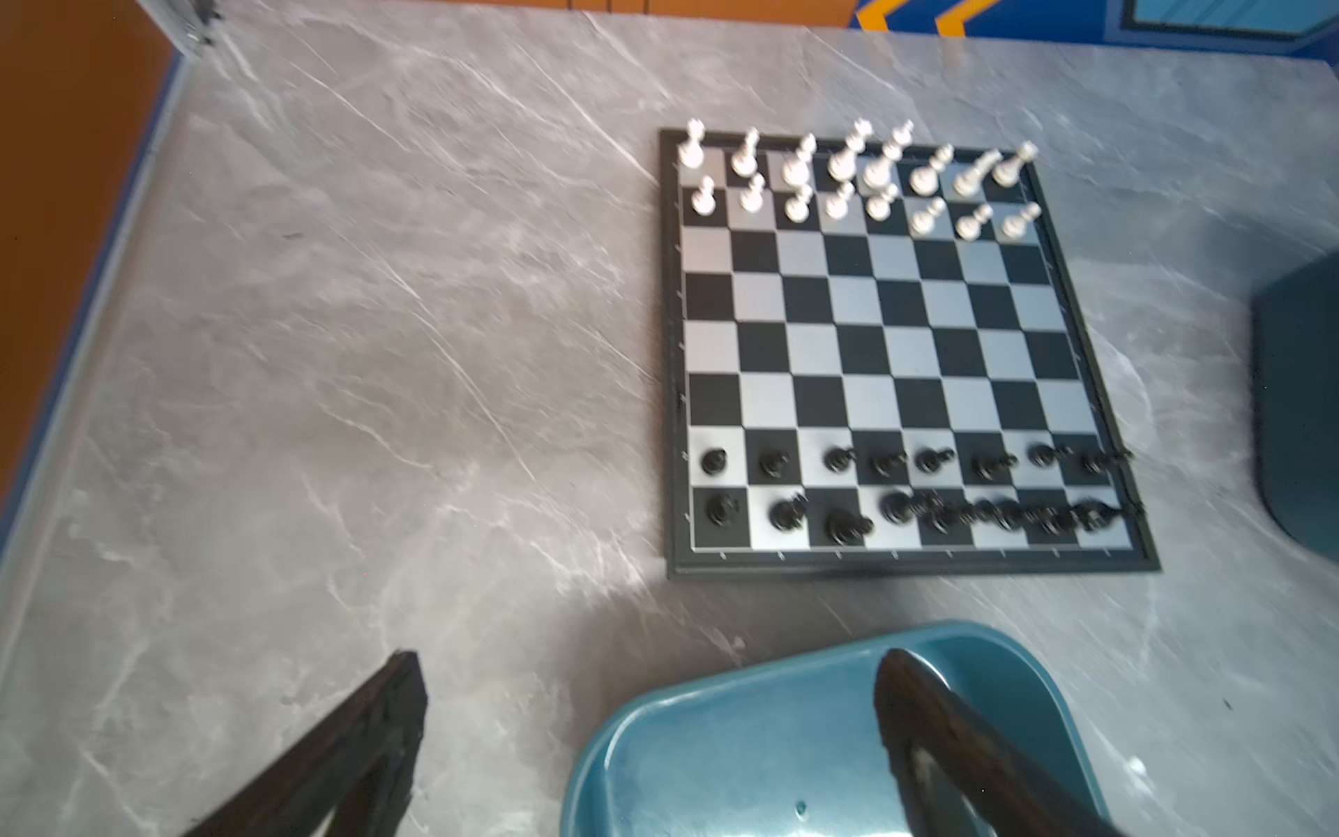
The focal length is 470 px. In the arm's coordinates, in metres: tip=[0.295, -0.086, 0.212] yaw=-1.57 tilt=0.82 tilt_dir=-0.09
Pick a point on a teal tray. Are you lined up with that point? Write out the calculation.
Teal tray: at (750, 751)
Spot straight below the gripper: (617, 625)
Gap right in the picture ~ 0.077 m
Gap up in the picture ~ -0.062 m
Picture right, in the arm's axes = (cos(yaw), sin(yaw)) = (cos(-1.57), sin(-1.57)) = (0.001, -1.000)
Picture up, in the arm's axes = (-sin(yaw), cos(yaw)) = (1.000, 0.001)
Move = gap right * picture right + gap up * picture up = 0.077 * (0.001, -1.000) + (-0.062) * (1.000, 0.001) = (-0.062, -0.077) m
Goal = tip + move = (0.295, -0.086) + (-0.062, -0.077) = (0.233, -0.163) m
Length of the move = sqrt((-0.062)**2 + (-0.077)**2) = 0.099 m
Lined up (within 0.02 m)? 0.099 >= 0.02, so no
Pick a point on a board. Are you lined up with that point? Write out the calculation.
Board: at (872, 338)
Spot straight below the gripper: (617, 625)
Gap right in the picture ~ 0.175 m
Gap up in the picture ~ 0.173 m
Picture right, in the arm's axes = (cos(yaw), sin(yaw)) = (cos(-1.57), sin(-1.57)) = (0.001, -1.000)
Picture up, in the arm's axes = (-sin(yaw), cos(yaw)) = (1.000, 0.001)
Move = gap right * picture right + gap up * picture up = 0.175 * (0.001, -1.000) + 0.173 * (1.000, 0.001) = (0.173, -0.175) m
Goal = tip + move = (0.295, -0.086) + (0.173, -0.175) = (0.468, -0.261) m
Length of the move = sqrt(0.173**2 + (-0.175)**2) = 0.246 m
Lined up (within 0.02 m)? 0.246 >= 0.02, so no
